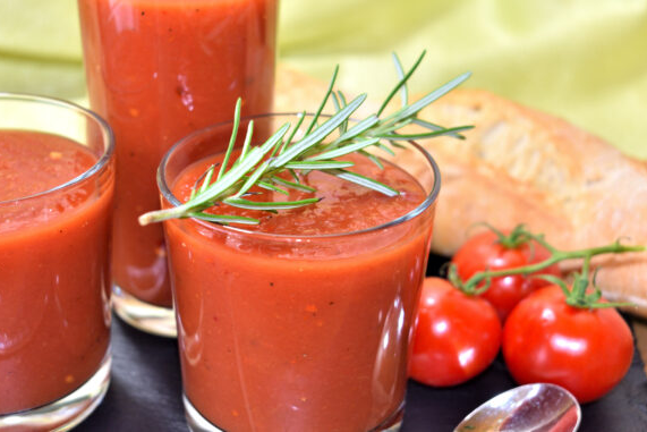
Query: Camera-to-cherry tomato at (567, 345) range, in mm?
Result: 439
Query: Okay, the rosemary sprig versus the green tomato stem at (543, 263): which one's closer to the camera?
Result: rosemary sprig
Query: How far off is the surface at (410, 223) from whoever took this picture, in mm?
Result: 374
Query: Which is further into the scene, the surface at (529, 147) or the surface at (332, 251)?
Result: surface at (529, 147)
